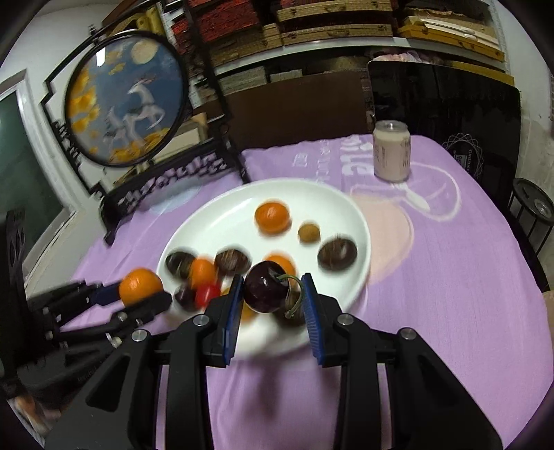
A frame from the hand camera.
If you nudge a selection box from the orange fruit located at x=141, y=283 to the dark cherry located at x=266, y=294 on this image using arrow keys, do you press left or right?
=> right
A vertical line sweeps across the photo from left to right. Which does it reach last, the orange fruit located at x=141, y=283 or the dark cherry located at x=266, y=294?
=> the dark cherry
